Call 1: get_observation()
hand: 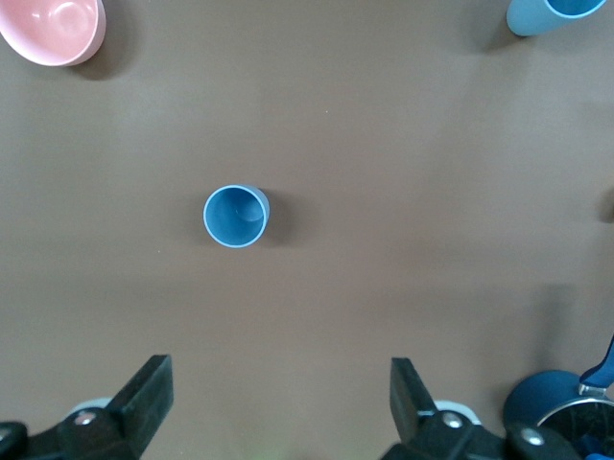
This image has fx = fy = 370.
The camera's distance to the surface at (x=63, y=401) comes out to 64.5 centimetres.
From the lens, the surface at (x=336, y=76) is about 52.2 centimetres away.
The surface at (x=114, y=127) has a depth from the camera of 54.8 centimetres.
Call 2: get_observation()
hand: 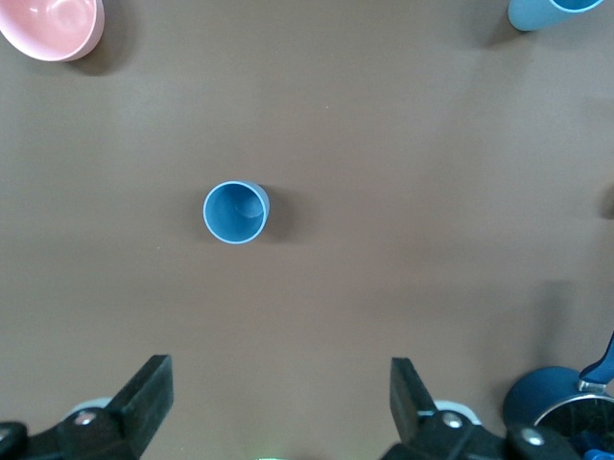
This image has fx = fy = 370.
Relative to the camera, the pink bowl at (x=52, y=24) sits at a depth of 51.0 centimetres.
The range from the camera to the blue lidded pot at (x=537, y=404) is 54.6 centimetres.
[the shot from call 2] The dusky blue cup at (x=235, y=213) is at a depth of 55.0 centimetres.
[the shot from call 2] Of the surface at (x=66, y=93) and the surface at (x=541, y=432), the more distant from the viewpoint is the surface at (x=66, y=93).
